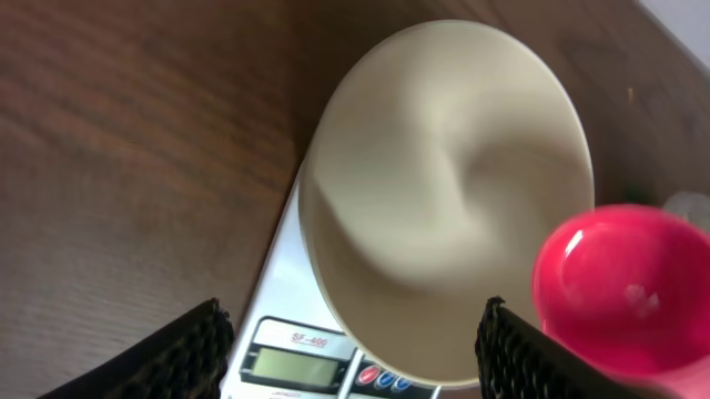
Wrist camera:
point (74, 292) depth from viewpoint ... 18.7 cm
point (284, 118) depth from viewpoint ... 23.1 cm
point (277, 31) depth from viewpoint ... 22.9 cm
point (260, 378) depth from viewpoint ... 21.0 cm
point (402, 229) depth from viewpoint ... 22.3 cm
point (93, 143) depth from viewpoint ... 18.9 cm
